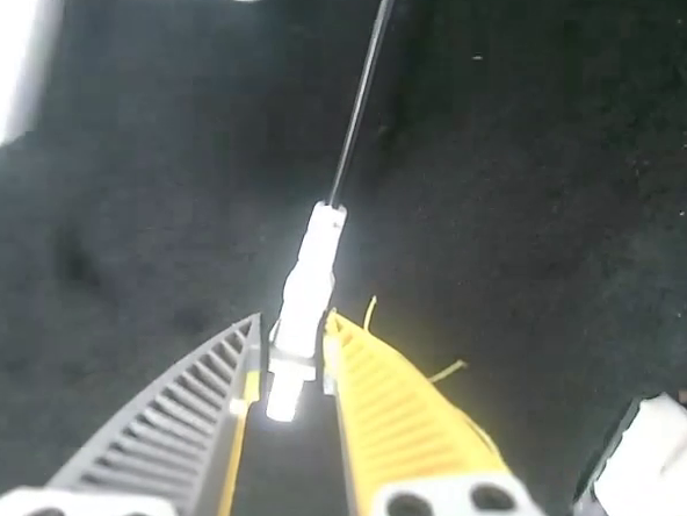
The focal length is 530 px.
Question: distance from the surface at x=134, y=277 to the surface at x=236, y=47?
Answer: I'd say 6.9 centimeters.

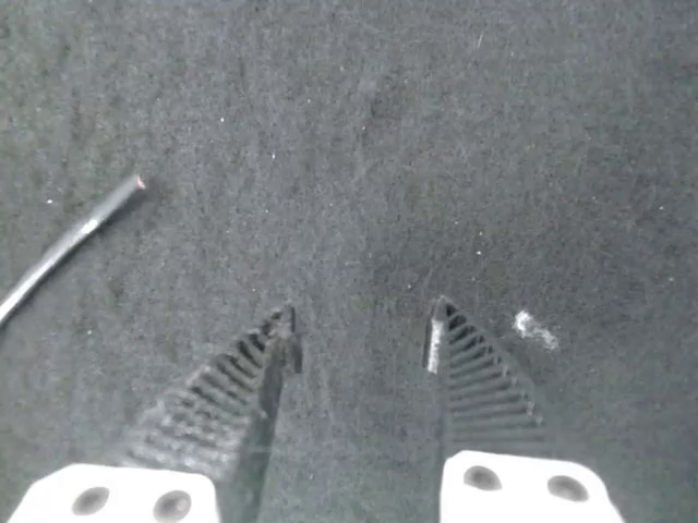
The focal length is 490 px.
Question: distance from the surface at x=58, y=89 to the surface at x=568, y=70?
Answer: I'd say 15.1 centimeters.

